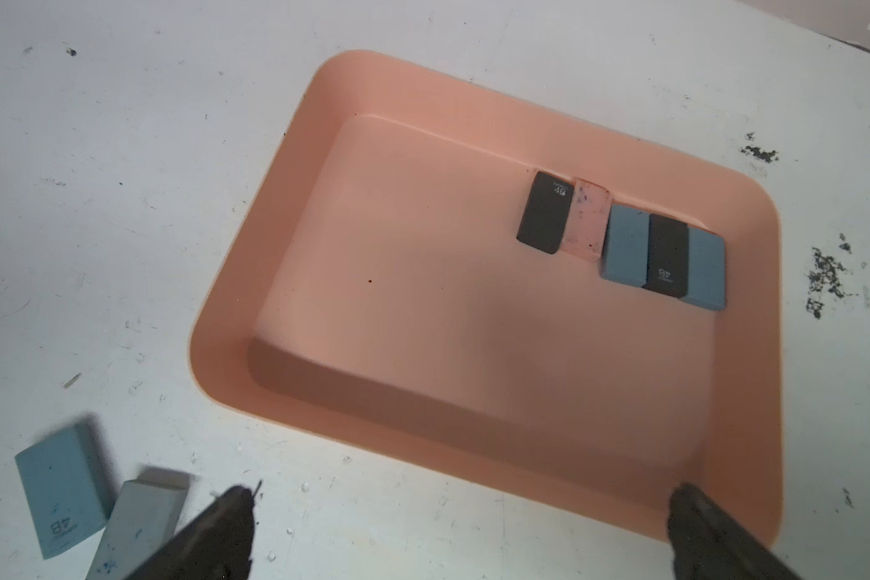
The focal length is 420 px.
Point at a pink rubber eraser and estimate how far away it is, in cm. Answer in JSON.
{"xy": [592, 198], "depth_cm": 25.9}
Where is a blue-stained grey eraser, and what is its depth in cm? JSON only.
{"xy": [625, 243], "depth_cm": 25.1}
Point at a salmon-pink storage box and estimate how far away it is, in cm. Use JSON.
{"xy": [451, 348], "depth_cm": 22.9}
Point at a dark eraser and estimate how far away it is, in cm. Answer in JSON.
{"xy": [547, 208], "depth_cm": 25.2}
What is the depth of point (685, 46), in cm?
32.9
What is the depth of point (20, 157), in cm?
23.4
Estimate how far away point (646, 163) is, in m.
0.250
